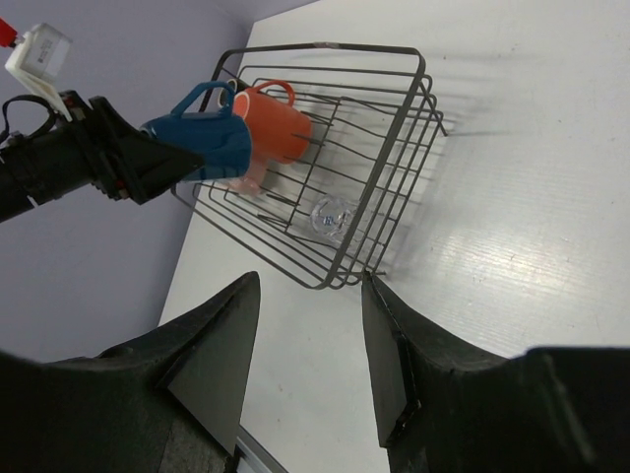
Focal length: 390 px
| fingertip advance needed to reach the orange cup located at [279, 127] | 0.373 m |
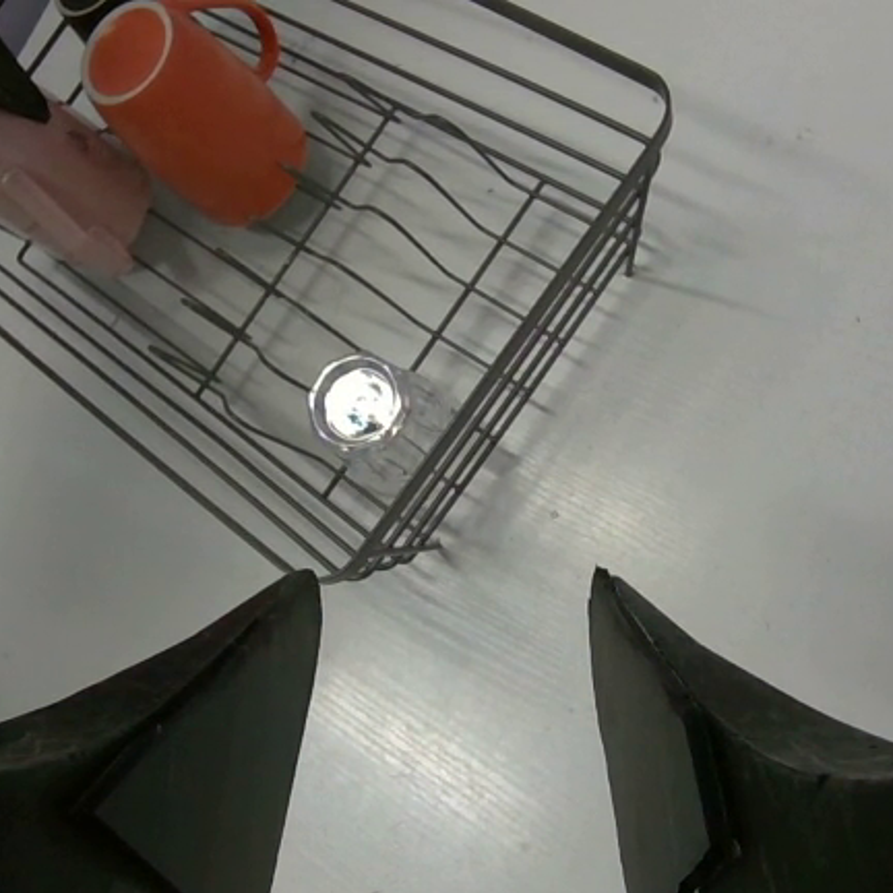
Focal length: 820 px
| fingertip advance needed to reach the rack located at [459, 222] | 0.337 m |
